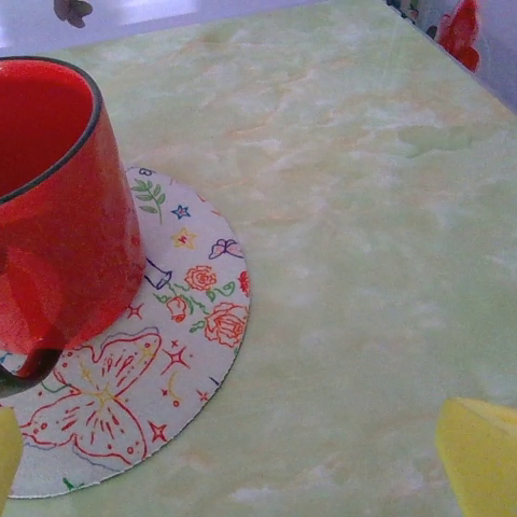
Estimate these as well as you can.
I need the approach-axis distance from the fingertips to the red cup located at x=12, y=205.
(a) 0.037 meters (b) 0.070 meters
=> (a) 0.037 meters
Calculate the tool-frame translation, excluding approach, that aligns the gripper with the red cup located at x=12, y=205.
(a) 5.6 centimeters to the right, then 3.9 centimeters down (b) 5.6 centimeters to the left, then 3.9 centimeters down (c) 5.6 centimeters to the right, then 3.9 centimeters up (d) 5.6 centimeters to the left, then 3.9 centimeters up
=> (d) 5.6 centimeters to the left, then 3.9 centimeters up
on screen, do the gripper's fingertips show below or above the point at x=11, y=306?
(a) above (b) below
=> (b) below
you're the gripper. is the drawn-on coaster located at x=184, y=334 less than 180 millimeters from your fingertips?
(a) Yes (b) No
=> (a) Yes
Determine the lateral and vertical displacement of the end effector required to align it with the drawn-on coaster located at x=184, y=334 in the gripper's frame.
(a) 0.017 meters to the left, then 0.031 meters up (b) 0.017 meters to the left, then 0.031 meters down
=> (b) 0.017 meters to the left, then 0.031 meters down
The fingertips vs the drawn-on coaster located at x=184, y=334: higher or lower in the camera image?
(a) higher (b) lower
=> (b) lower
